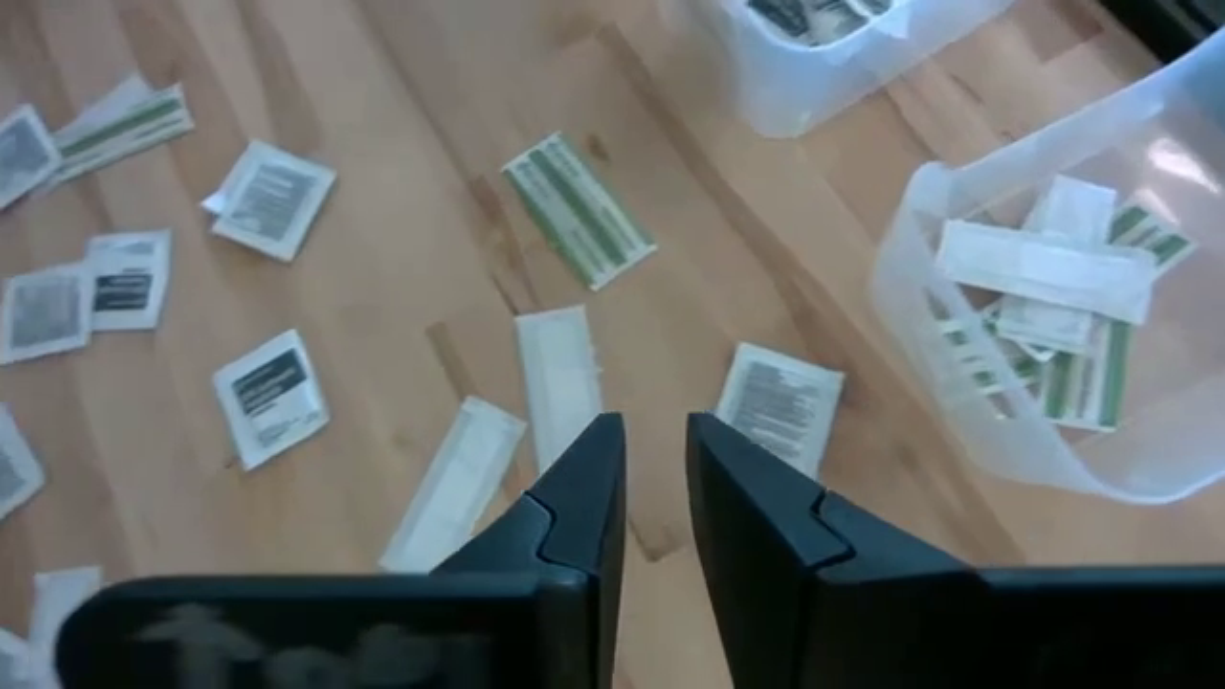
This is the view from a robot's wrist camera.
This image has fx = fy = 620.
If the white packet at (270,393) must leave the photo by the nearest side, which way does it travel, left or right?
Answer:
left
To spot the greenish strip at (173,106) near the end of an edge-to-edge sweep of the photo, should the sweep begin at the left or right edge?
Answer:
right
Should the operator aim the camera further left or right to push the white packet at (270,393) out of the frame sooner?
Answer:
right
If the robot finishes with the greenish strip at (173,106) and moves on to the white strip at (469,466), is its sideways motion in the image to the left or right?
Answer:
right
